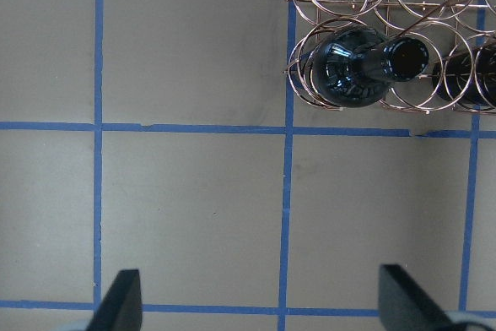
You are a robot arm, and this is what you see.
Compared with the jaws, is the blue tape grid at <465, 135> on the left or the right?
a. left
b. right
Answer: b. right
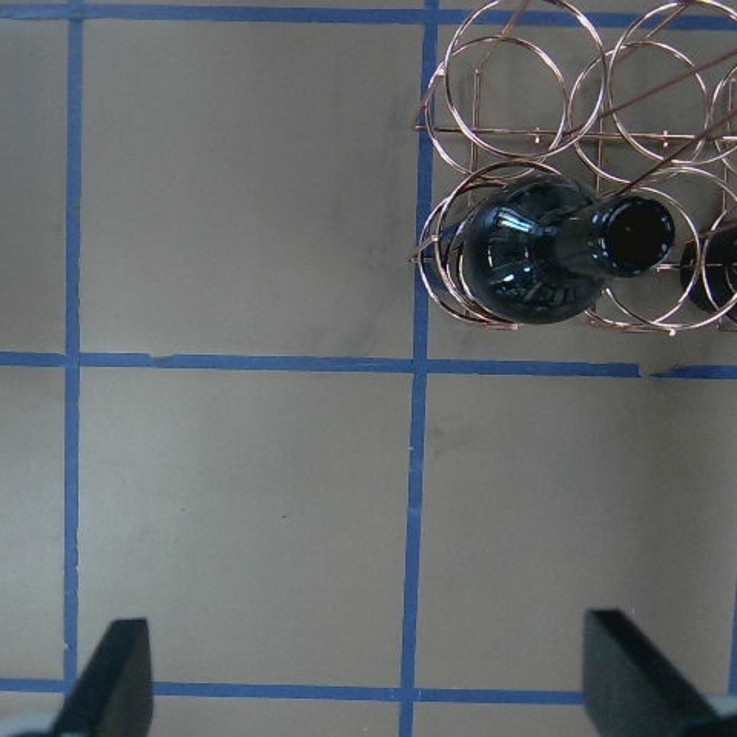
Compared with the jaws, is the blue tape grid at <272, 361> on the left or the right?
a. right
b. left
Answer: b. left
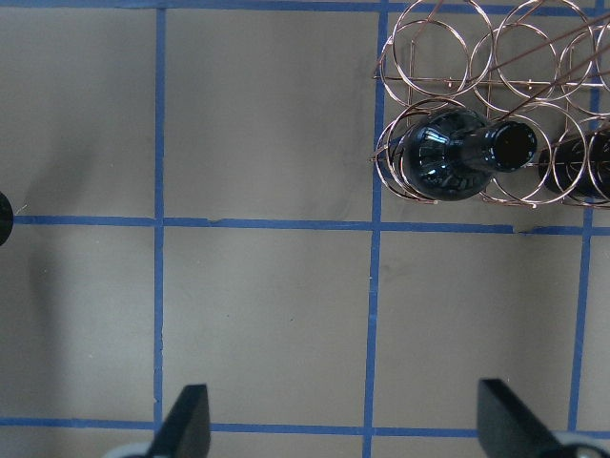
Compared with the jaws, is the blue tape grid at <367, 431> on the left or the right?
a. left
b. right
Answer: b. right
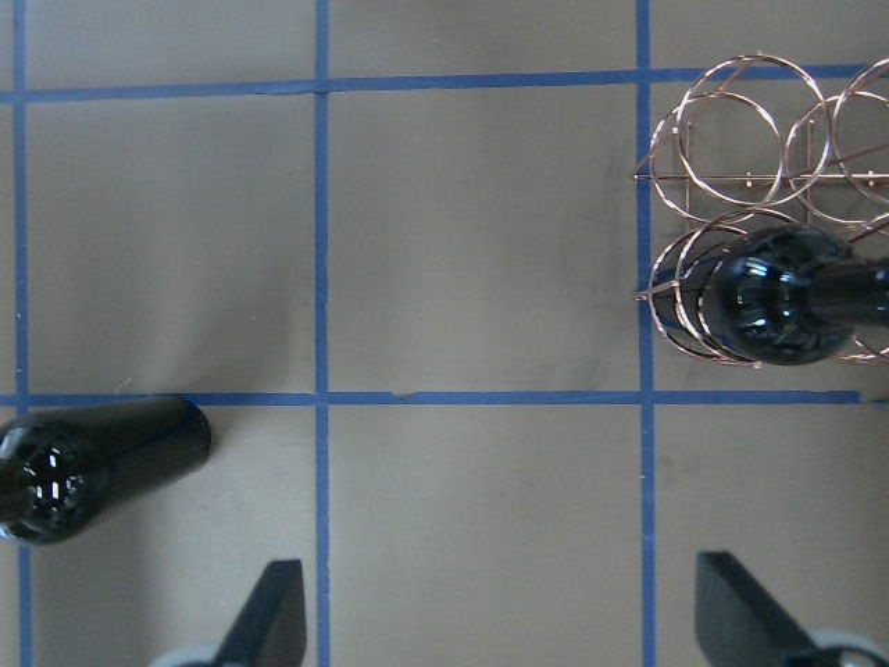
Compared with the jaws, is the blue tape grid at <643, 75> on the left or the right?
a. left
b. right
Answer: b. right
